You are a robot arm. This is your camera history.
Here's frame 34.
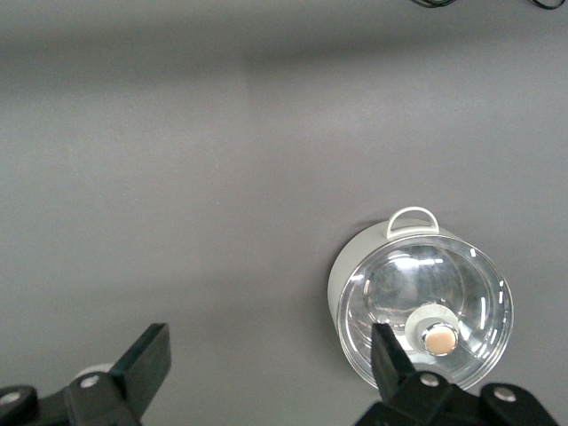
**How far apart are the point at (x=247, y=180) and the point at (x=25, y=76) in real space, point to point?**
40.9 centimetres

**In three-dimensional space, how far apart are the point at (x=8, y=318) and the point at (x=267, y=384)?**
49.2 centimetres

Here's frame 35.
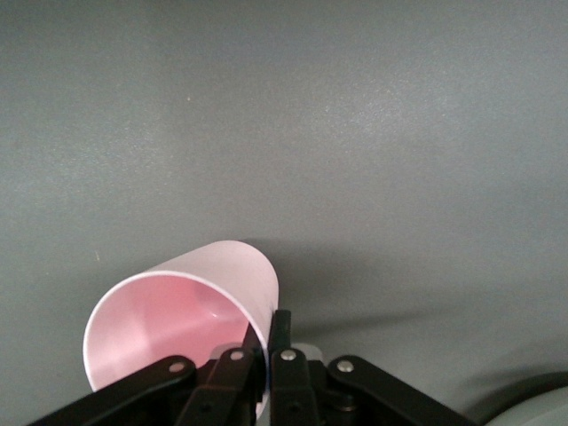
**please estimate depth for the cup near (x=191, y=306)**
20.4 centimetres

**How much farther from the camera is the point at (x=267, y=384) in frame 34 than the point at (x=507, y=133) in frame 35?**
43.1 centimetres

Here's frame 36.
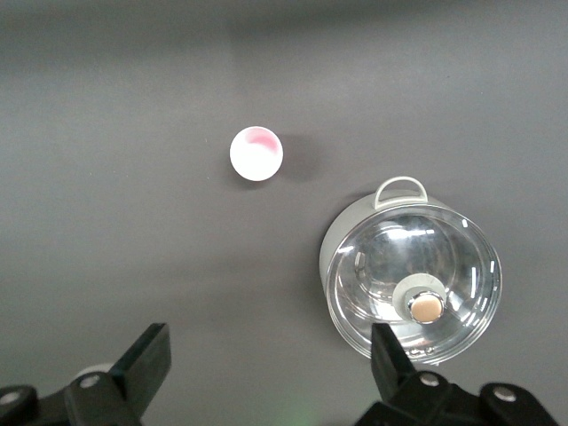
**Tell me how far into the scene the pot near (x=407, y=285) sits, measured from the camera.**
43.6 centimetres

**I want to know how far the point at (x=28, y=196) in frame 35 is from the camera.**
21.8 centimetres

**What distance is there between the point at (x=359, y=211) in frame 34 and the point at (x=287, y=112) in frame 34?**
20.5 centimetres

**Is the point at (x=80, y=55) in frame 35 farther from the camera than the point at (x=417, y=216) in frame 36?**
nope

